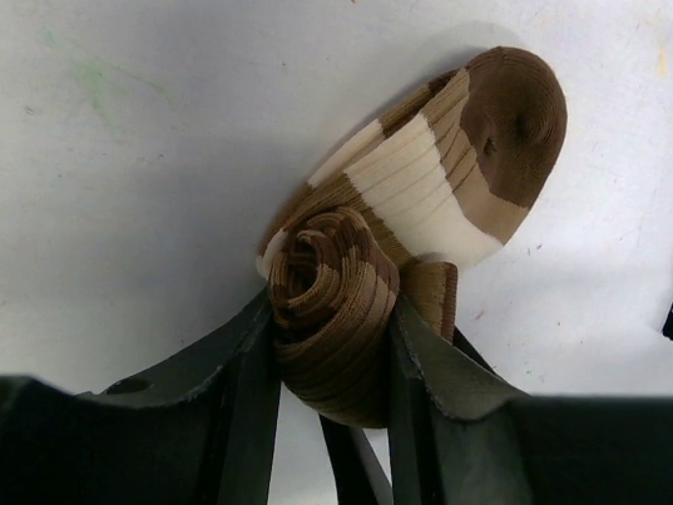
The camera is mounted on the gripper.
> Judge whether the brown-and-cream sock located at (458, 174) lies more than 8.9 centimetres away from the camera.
Yes.
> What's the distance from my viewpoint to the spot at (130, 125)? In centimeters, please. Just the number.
11.1
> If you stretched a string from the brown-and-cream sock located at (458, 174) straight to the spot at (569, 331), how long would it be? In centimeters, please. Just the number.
17.6
